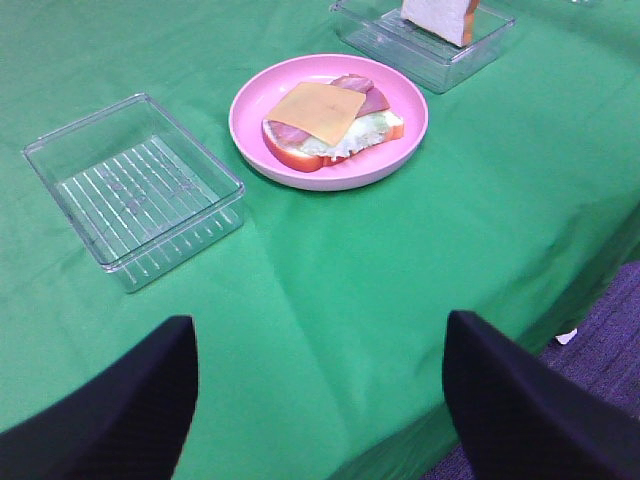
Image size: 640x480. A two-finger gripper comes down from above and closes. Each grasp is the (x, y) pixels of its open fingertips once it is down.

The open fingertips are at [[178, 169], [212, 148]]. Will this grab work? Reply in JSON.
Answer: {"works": true}

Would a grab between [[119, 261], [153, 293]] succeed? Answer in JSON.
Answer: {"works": false, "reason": "off_balance"}

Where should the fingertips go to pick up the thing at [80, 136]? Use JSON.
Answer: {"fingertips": [[176, 178], [211, 139]]}

